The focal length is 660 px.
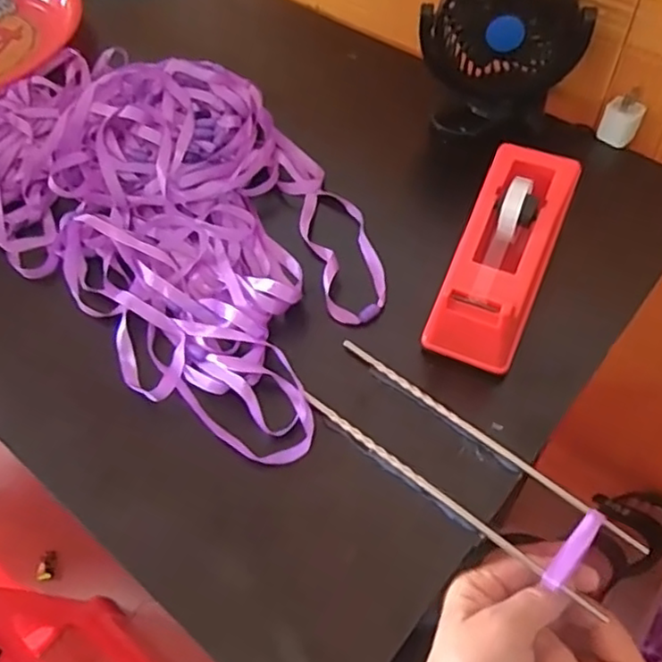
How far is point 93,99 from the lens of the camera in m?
0.541

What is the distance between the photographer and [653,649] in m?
0.995

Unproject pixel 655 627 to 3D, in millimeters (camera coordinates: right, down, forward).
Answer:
(496, 454, 1021)

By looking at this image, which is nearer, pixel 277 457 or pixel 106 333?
pixel 277 457

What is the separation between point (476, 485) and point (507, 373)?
0.088 metres

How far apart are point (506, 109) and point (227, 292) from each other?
294mm

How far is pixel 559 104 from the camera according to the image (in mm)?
575

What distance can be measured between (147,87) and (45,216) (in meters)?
0.141

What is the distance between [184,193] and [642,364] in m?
0.563

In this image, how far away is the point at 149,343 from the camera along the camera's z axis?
0.479 meters

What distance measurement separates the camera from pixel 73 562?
1.211 metres

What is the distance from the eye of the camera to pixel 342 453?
1.490ft

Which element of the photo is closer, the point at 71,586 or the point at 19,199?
the point at 19,199

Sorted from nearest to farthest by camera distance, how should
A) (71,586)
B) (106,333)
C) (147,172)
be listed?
(106,333), (147,172), (71,586)

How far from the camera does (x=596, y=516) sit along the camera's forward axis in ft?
1.273

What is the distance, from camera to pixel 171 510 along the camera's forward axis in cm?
42.1

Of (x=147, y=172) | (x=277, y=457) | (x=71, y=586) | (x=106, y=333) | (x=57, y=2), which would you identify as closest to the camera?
(x=277, y=457)

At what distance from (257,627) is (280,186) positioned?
13.27 inches

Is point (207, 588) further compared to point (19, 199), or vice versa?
point (19, 199)

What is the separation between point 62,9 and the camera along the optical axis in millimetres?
688

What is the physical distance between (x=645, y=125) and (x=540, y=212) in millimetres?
199

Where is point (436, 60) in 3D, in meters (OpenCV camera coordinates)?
(0.088, -0.225, 0.549)

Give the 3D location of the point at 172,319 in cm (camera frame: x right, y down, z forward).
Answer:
(-11.5, -0.8, 48.0)
